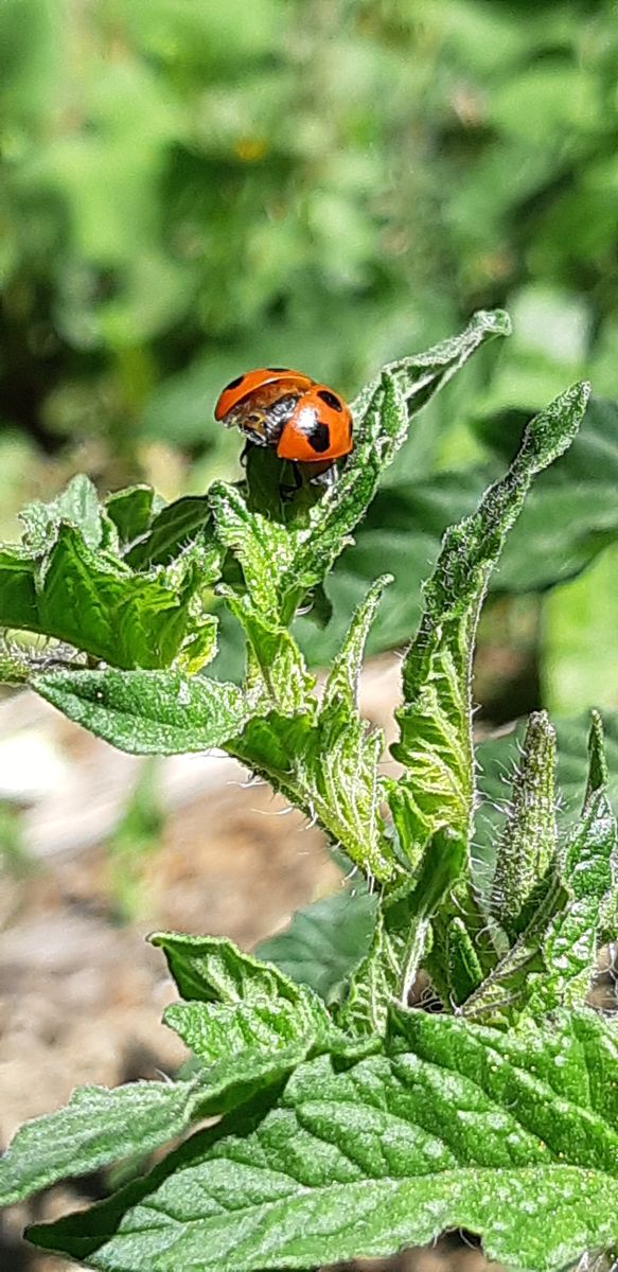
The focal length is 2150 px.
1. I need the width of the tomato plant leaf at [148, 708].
0.5 cm.
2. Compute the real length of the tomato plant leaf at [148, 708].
1.2 cm.
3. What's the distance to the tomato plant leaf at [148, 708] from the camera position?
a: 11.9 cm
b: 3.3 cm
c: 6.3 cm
a
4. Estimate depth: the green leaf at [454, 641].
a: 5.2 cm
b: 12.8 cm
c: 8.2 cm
b
